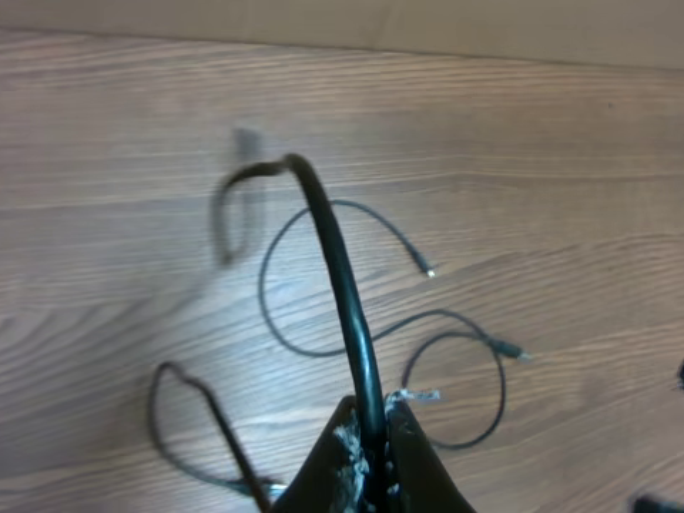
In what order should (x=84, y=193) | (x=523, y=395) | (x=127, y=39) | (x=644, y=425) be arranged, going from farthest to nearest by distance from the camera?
(x=644, y=425)
(x=523, y=395)
(x=127, y=39)
(x=84, y=193)

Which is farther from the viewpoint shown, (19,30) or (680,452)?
(680,452)

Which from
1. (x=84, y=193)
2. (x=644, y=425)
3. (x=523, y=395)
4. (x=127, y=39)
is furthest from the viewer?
(x=644, y=425)

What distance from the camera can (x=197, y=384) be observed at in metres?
0.422

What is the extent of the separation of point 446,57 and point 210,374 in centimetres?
44.9

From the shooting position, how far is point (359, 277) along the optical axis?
48.0cm

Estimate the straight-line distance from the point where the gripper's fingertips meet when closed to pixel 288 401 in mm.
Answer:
364

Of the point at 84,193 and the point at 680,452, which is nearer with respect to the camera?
the point at 84,193

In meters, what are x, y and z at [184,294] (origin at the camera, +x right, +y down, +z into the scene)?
(-0.141, 0.034, 0.433)

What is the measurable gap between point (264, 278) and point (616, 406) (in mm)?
451

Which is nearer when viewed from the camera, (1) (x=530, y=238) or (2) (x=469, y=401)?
(2) (x=469, y=401)

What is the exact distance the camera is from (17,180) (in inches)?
16.31

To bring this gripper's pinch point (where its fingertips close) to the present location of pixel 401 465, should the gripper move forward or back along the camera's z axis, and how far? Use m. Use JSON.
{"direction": "back", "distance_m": 0.030}

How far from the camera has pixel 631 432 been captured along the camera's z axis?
0.540m

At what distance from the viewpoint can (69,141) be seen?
43.0 cm

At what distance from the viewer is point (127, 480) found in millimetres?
396

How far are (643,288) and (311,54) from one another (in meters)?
0.515

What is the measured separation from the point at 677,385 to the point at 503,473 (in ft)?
0.950

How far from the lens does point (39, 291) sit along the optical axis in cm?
40.4

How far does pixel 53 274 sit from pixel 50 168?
0.304ft

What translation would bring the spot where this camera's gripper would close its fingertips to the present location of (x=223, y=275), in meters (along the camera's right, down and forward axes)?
(-0.117, -0.016, 0.349)

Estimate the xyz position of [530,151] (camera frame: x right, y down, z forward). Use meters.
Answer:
(0.241, -0.134, 0.571)

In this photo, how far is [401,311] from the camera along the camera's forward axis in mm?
486

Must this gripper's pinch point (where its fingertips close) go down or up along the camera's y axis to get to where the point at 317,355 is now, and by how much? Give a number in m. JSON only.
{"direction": "down", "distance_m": 0.062}

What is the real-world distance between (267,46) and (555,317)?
1.472 feet

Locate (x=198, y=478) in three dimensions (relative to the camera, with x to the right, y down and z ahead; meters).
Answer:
(-0.123, 0.192, 0.409)

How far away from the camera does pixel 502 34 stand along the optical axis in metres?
0.535
